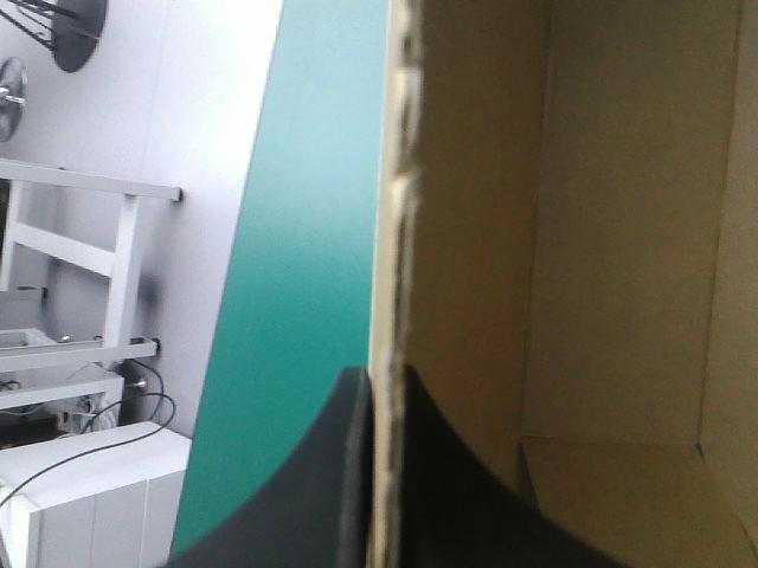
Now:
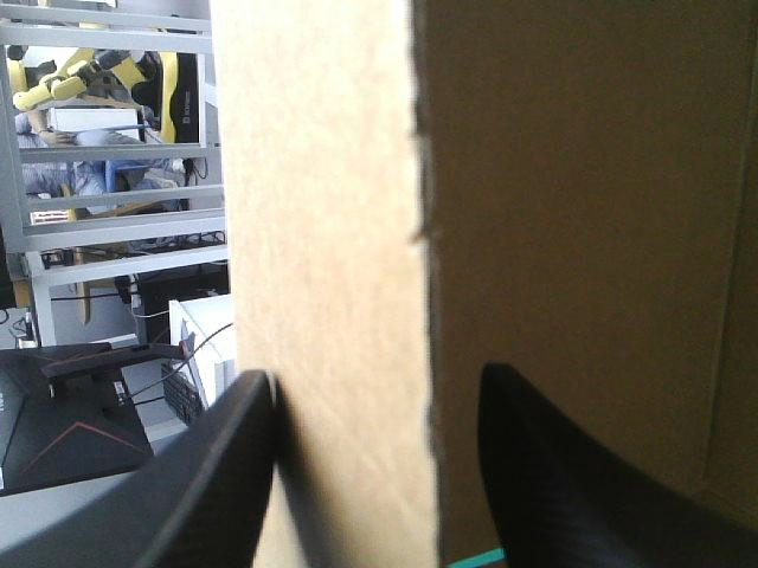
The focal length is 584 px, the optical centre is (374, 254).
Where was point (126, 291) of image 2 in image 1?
out of view
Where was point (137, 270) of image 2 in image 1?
out of view
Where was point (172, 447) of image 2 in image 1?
on the gripper
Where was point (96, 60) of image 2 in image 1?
out of view
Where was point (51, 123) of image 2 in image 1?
out of view
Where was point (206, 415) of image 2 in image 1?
on the gripper
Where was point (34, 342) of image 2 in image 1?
out of view
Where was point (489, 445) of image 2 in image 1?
on the gripper
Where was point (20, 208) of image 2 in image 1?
out of view
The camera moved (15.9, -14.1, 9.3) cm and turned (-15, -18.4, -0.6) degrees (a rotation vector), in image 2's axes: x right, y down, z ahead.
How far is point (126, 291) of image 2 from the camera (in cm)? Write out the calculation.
Same point in image 1: out of view, so can't triangulate
Estimated depth ≈ 221.5 cm
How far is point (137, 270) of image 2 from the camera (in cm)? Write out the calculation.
Same point in image 1: out of view, so can't triangulate
Estimated depth ≈ 206.6 cm
